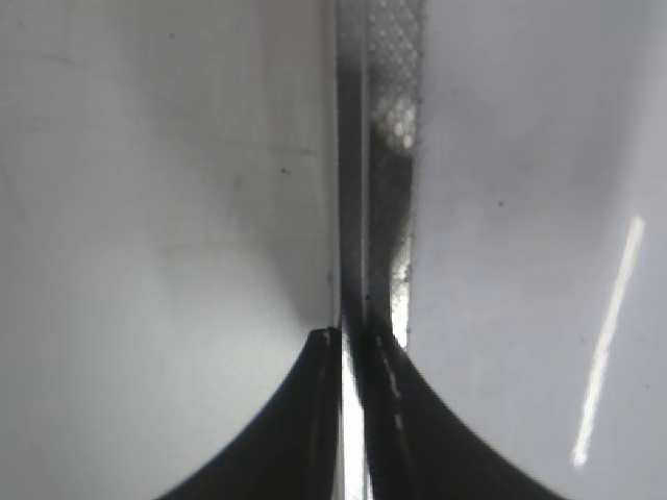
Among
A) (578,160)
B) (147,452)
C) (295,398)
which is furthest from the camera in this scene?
(147,452)

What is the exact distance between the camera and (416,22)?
0.310ft

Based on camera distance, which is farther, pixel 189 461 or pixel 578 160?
pixel 189 461

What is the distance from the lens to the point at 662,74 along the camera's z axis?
3.97 inches

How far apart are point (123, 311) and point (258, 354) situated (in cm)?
3.4

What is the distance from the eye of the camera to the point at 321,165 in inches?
4.26

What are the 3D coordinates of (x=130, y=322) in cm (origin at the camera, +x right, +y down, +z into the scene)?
(-4.8, 2.1, 12.2)

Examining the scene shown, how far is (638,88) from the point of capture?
102 millimetres

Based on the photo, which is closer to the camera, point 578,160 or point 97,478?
point 578,160

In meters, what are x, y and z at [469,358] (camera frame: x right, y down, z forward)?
(0.034, 0.031, 0.128)

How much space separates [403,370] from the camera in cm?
9.7

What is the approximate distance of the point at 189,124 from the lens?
0.104 metres

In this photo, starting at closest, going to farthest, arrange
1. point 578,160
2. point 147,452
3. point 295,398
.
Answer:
1. point 295,398
2. point 578,160
3. point 147,452

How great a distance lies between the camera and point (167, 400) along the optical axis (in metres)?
0.130

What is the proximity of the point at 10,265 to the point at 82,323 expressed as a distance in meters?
0.020

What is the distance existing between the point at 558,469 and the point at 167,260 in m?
0.121

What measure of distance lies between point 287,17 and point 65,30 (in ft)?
0.136

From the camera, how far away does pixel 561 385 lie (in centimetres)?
13.3

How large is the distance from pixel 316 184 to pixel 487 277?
0.045 meters

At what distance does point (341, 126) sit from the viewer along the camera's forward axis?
103 mm

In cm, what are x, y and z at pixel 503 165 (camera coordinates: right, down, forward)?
(3.5, -1.4, 10.7)
